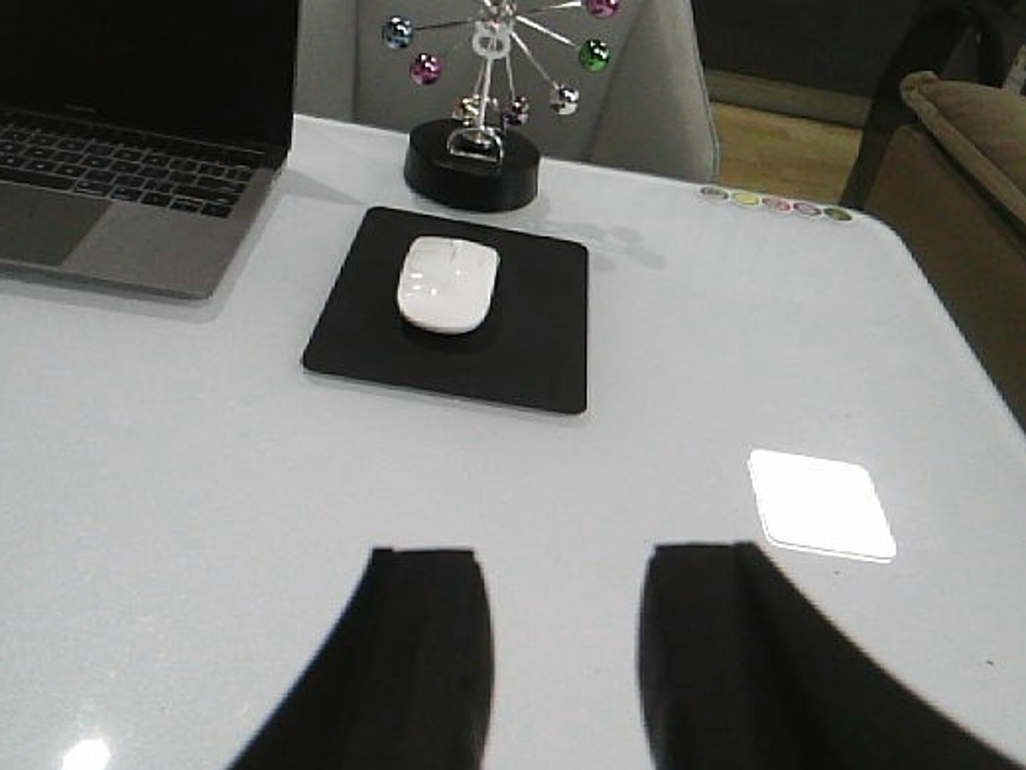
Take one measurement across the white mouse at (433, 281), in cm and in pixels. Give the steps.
Actual size ≈ 5.7 cm
Edges: (400, 274), (490, 295)
Size in the image = √((490 - 400)² + (295 - 274)²) = 92 px
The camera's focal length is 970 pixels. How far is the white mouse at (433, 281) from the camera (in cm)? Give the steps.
Depth = focal length · actual size / size in the image = 970 · 5.7 / 92 = 60.1 cm
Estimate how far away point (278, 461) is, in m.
0.479
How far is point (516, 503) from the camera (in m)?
0.487
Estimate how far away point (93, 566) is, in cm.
41.0
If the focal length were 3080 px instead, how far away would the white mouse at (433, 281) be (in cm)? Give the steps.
Depth = focal length · actual size / size in the image = 3080 · 5.7 / 92 = 190.8 cm
